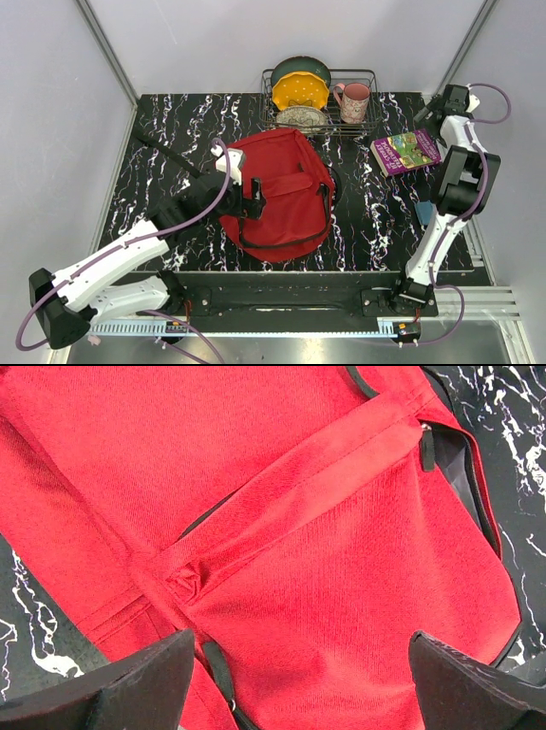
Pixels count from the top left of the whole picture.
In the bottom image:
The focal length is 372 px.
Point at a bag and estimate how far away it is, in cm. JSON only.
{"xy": [313, 549], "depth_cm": 26.8}
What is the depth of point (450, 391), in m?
0.408
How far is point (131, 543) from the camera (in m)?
0.237
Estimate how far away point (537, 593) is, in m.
0.406
